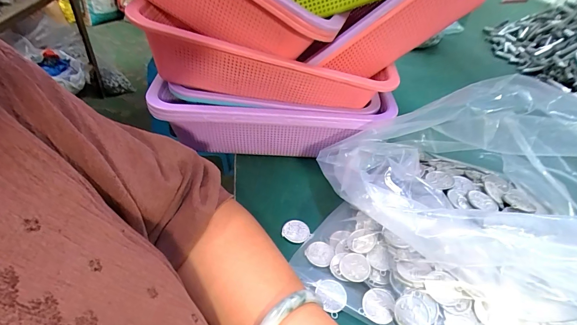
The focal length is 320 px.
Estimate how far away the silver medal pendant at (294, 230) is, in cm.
34.6
